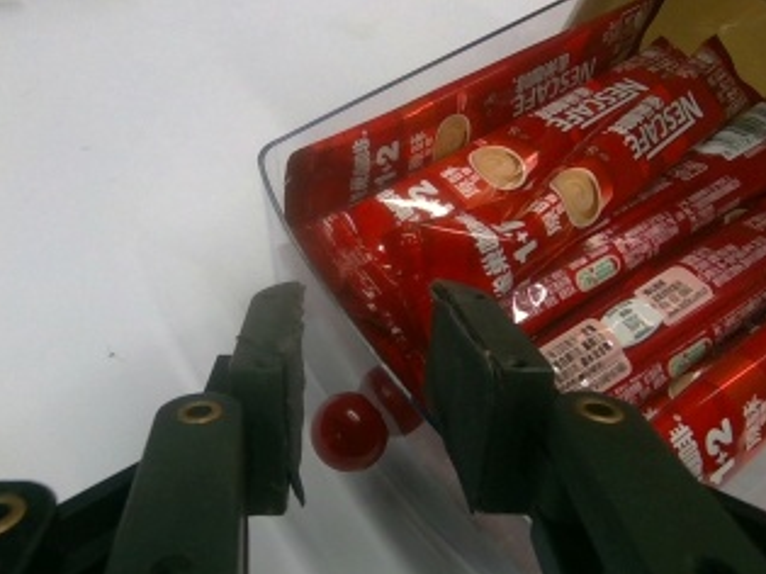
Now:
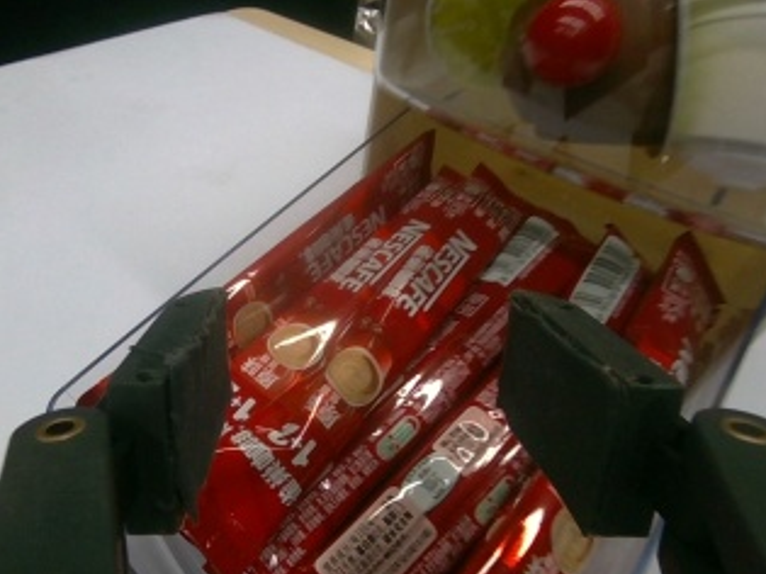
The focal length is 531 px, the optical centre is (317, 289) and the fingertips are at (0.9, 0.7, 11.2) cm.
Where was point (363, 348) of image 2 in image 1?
[590, 171]
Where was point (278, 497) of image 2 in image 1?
[491, 285]
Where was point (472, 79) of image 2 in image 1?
out of view
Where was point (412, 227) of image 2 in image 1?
[626, 85]
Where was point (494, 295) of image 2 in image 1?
[715, 165]
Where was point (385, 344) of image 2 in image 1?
[609, 175]
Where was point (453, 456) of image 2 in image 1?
[656, 304]
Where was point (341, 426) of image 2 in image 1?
[559, 238]
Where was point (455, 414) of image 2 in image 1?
[659, 269]
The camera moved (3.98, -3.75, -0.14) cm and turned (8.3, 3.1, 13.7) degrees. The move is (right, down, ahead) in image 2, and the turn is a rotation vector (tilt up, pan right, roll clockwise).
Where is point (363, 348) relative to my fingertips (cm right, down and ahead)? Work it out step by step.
Match in image 1: (590, 171)
Lens distortion: small
Corrected for the turn = (590, 171) rotated by (-8.3, -3.1, -13.7) degrees = (523, 197)
Shift in x = 523 - 363 = 160 px
Pixels from centre = 523 - 317 = 206 px
Depth = (focal length · move right - pixels from centre · move ahead) / shift = (531 · 3.98 - 206 · (-0.14)) / 160 = (2113.38 - (-28.84)) / 160 = 2142.22 / 160 = 13.4 cm
Right of the camera = (x - centre x) · depth / focal length = (363 - 317) · 13.4 / 531 = 1.2 cm
Down from the camera = (y - centre y) · depth / focal length = (348 - 289) · 13.4 / 531 = 1.5 cm
Offset = (right, down, depth) - fingertips = (1.2, 1.5, 13.4) - (0.9, 0.7, 11.2) = (0.3, 0.8, 2.2) cm
Between the fingers? no
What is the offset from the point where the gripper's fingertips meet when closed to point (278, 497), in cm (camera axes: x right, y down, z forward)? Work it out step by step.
Match in image 1: (491, 285)
Lens distortion: small
Corrected for the turn = (491, 285) rotated by (-8.3, -3.1, -13.7) degrees = (464, 324)
Shift in x = 464 - 278 = 186 px
Pixels from centre = 464 - 317 = 147 px
Depth = (focal length · move right - pixels from centre · move ahead) / shift = (531 · 3.98 - 147 · (-0.14)) / 186 = (2113.38 - (-20.58)) / 186 = 2133.96 / 186 = 11.5 cm
Right of the camera = (x - centre x) · depth / focal length = (278 - 317) · 11.5 / 531 = -0.8 cm
Down from the camera = (y - centre y) · depth / focal length = (497 - 289) · 11.5 / 531 = 4.5 cm
Offset = (right, down, depth) - fingertips = (-0.8, 4.5, 11.5) - (0.9, 0.7, 11.2) = (-1.7, 3.8, 0.3) cm
Between the fingers? no
